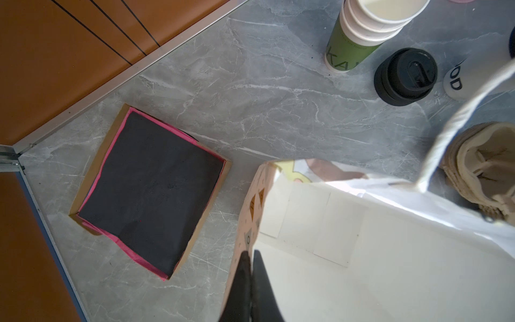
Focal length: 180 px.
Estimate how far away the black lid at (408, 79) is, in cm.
30.5
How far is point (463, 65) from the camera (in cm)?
30.2
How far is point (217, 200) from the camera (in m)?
0.348
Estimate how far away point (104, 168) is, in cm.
31.9
